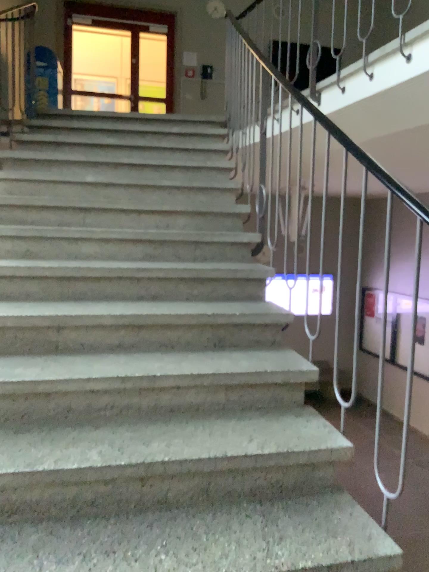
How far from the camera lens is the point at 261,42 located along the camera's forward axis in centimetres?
387

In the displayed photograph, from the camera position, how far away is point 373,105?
279cm

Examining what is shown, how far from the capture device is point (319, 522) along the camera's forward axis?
1.36 m

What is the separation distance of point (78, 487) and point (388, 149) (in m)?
3.17

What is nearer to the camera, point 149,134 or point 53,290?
point 53,290

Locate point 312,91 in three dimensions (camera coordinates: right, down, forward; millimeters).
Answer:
(657, -1245, 3184)

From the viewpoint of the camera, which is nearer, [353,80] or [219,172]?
[353,80]

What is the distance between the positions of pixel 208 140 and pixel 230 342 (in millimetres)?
2275

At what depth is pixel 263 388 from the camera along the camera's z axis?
1.77 metres

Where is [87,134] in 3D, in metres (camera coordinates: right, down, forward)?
(-1.00, -1.16, 3.82)

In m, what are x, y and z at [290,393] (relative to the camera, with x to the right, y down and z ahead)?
(0.29, 0.43, 1.80)

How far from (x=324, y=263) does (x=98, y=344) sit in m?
0.93

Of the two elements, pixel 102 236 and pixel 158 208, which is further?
pixel 158 208

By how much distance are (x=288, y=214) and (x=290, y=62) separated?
1.79m

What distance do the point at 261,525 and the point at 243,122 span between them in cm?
225

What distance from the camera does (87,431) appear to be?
154 cm

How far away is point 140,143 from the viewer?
147 inches

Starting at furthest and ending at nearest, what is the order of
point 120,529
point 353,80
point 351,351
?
point 353,80 → point 351,351 → point 120,529

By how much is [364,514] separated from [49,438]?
0.96m

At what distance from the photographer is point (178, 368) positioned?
5.90 feet

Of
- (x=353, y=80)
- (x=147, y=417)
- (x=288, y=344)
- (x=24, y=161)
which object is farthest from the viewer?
(x=24, y=161)

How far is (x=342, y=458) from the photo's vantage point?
1509 millimetres

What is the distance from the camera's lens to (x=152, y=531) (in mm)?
1294
